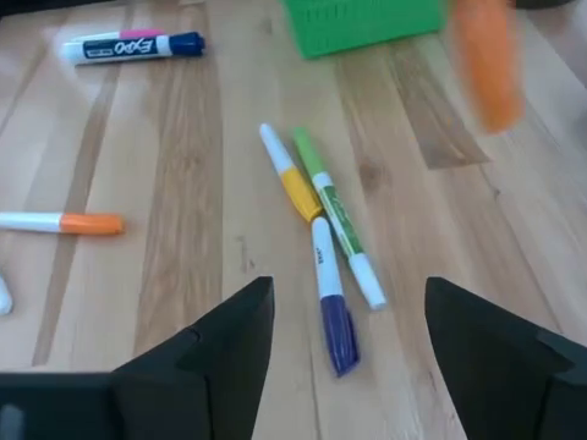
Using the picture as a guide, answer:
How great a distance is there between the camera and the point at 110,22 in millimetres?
393

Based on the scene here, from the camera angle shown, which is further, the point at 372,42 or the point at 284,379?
the point at 372,42

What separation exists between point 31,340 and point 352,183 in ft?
0.648

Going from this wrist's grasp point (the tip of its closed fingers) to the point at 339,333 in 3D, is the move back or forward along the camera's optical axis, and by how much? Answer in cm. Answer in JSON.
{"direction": "forward", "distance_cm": 7.7}

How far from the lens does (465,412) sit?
8.2cm

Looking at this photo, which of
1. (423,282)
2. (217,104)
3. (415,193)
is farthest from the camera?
(217,104)

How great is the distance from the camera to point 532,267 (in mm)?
202

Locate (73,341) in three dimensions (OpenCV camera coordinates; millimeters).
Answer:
(-114, 63, 209)

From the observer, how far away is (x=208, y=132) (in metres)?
0.289

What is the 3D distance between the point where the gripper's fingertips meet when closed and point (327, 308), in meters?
0.088

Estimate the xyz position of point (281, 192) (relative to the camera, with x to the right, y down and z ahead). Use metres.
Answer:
(-0.007, -0.017, 0.249)

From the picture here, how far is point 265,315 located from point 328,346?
0.345 ft

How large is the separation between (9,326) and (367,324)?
19.1 centimetres

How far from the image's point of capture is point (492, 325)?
0.073 meters

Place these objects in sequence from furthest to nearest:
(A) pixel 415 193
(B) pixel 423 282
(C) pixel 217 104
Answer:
(C) pixel 217 104 → (A) pixel 415 193 → (B) pixel 423 282

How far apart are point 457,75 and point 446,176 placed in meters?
0.103

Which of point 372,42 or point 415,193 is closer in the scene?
point 415,193

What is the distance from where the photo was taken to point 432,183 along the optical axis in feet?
0.788

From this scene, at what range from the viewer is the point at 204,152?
0.911 feet

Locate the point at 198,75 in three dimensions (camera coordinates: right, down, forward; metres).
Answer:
(-0.077, -0.119, 0.329)

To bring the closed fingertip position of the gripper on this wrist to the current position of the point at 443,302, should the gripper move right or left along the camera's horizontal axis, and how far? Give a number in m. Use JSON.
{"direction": "right", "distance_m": 0.020}

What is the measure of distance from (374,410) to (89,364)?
0.462ft

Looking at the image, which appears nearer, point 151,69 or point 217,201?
point 217,201

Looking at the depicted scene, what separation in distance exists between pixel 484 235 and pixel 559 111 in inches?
4.78

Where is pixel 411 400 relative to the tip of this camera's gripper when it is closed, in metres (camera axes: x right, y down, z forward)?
(0.037, 0.062, 0.066)

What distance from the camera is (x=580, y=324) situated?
0.601 feet

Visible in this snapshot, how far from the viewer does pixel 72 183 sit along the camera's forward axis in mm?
274
